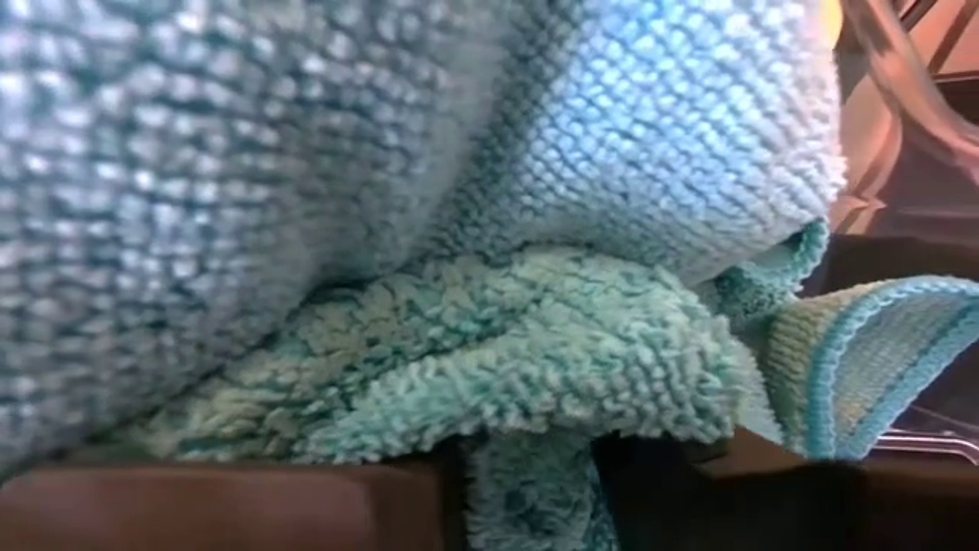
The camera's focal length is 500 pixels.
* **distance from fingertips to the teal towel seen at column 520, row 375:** 4.4 centimetres.
